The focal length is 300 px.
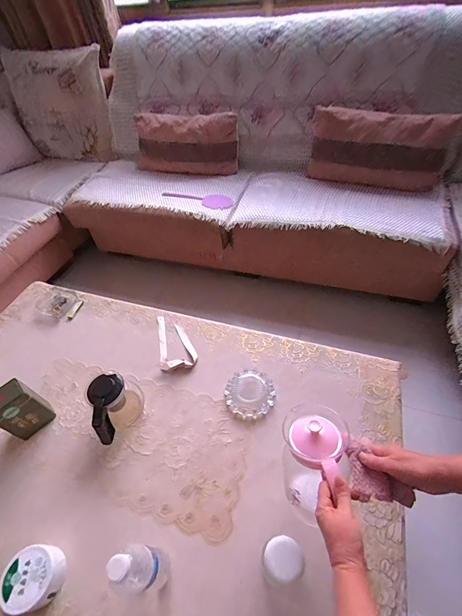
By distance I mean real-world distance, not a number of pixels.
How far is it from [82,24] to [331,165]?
1.689 meters

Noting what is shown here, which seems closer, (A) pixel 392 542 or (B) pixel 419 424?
(A) pixel 392 542

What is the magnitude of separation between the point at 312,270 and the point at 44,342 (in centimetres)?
118.5

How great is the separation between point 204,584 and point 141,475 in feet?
0.783

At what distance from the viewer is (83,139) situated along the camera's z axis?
5.900 feet

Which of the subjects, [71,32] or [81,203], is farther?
[71,32]

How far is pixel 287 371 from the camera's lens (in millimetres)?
812

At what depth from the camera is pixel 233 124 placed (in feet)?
5.297

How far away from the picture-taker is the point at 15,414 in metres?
0.685

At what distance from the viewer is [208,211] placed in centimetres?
146.5

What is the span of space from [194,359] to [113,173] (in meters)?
1.444

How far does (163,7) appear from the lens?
175.2 cm

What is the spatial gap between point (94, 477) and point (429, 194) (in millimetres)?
1735

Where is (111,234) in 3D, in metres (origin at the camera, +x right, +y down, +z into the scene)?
(-0.682, -0.422, 1.714)

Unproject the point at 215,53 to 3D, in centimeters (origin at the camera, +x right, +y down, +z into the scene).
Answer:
(-7.6, -126.6, 149.5)

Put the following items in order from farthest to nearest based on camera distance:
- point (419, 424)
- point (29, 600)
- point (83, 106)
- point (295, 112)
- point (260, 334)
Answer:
point (83, 106) → point (295, 112) → point (419, 424) → point (260, 334) → point (29, 600)

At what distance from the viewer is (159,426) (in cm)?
74.3

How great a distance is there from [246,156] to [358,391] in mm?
1435

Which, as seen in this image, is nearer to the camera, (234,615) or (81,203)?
(234,615)

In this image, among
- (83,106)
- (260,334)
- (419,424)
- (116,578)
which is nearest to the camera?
(116,578)

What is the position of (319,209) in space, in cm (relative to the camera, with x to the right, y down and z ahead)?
(42.9, -47.5, 145.1)

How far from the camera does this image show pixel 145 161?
1.779m

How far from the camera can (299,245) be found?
4.582ft
